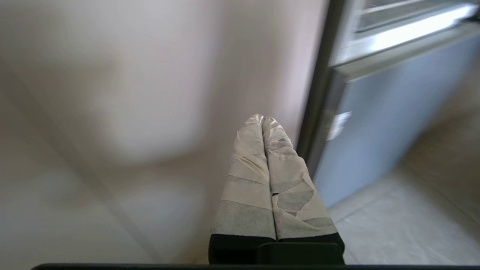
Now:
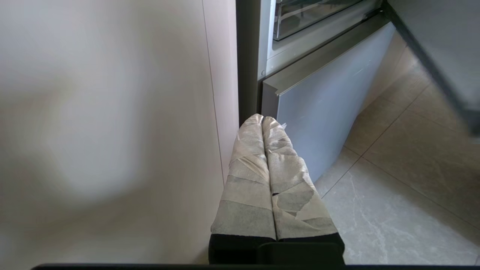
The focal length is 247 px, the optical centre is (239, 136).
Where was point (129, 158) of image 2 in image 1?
[210, 111]
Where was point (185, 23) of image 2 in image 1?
[283, 1]
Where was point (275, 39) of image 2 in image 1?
[354, 31]
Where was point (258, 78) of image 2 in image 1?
[329, 65]
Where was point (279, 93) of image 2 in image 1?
[346, 81]
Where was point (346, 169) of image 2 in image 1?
[398, 184]
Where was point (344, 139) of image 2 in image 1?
[402, 150]
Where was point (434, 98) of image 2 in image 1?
out of view
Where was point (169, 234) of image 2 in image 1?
[219, 195]
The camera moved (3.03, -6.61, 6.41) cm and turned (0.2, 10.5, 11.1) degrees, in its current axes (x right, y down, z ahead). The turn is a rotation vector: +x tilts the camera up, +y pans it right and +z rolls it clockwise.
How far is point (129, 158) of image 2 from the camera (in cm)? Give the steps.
In image 1: (210, 111)
Lens distortion: small
Corrected for the turn = (210, 111) rotated by (-0.2, -10.5, -11.1) degrees = (158, 122)
Disparity in y = 122 - 158 = -36 px
Pixels from centre = 122 - 136 = -14 px
Depth = (focal length · move down - pixels from centre · move ahead) / disparity = (247 · (-6.61) - (-14) · 6.41) / (-36) = (-1632.67 - (-89.74)) / (-36) = -1542.93 / (-36) = 42.9 cm
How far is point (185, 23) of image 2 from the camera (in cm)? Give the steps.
In image 1: (283, 1)
Lens distortion: small
Corrected for the turn = (283, 1) rotated by (-0.2, -10.5, -11.1) degrees = (211, 1)
Disparity in x = 211 - 185 = 26 px
Pixels from centre = 211 - 239 = -28 px
Depth = (focal length · move right - pixels from centre · move ahead) / disparity = (247 · 3.03 - (-28) · 6.41) / 26 = (748.41 - (-179.48)) / 26 = 927.89 / 26 = 35.7 cm
